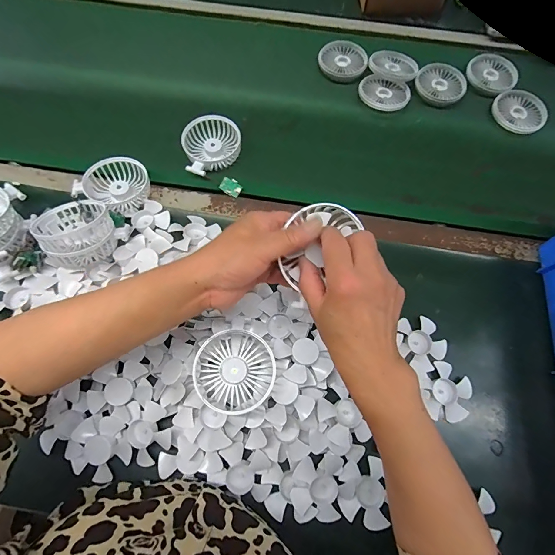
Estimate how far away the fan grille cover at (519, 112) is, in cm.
58.0
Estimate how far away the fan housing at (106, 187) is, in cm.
49.4
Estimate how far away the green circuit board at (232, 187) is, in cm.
51.1
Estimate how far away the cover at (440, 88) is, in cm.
59.1
